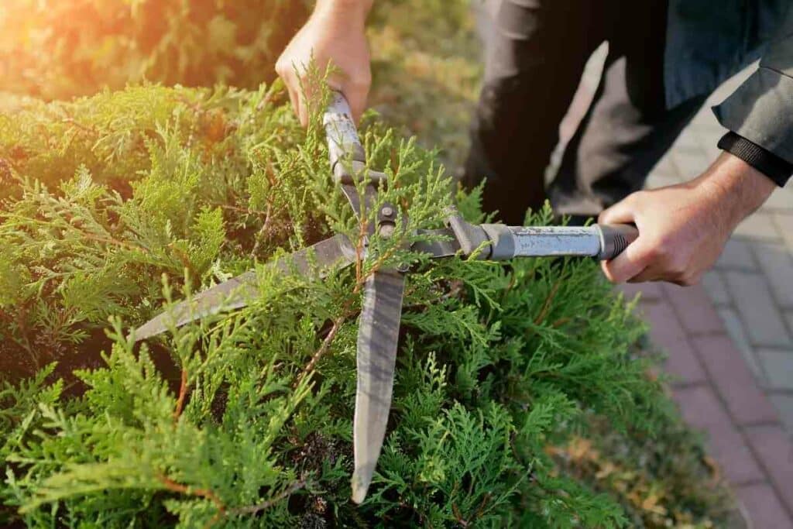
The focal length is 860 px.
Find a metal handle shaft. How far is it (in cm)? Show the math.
Pixel: (558, 240)
Endpoints: (490, 242), (637, 235)
Span in pixels = sqrt((637 - 490)^2 + (242 - 235)^2) = 147 px
Actual span: about 15.6 cm
Distance from the camera = focal length * actual span / span in pixels = 860 * 15.6 / 147 = 91.3 cm
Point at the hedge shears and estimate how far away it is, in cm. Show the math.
Pixel: (388, 278)
Endpoints: (138, 338), (633, 227)
Span in pixels = sqrt((633 - 138)^2 + (338 - 227)^2) = 507 px
Actual span: about 47.7 cm
Distance from the camera = focal length * actual span / span in pixels = 860 * 47.7 / 507 = 80.9 cm
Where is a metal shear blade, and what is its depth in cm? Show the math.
Pixel: (248, 285)
Endpoints: (134, 334), (351, 245)
Span in pixels = sqrt((351 - 134)^2 + (334 - 245)^2) = 235 px
Actual span: about 21.4 cm
Distance from the camera = focal length * actual span / span in pixels = 860 * 21.4 / 235 = 78.3 cm
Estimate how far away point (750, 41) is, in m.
1.31
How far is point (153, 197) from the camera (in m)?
0.83
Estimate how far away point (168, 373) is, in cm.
85.3
